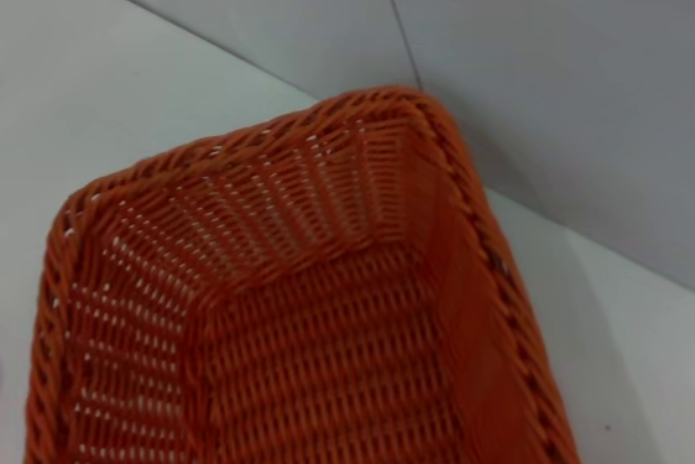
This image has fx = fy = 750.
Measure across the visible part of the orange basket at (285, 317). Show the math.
Physical size ~ 21.2 cm
Edges: (38, 300), (527, 300)
Apparent size = 527 - 38 = 489 px
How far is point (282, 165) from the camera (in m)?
0.357
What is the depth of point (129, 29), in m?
0.595
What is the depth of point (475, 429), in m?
0.327
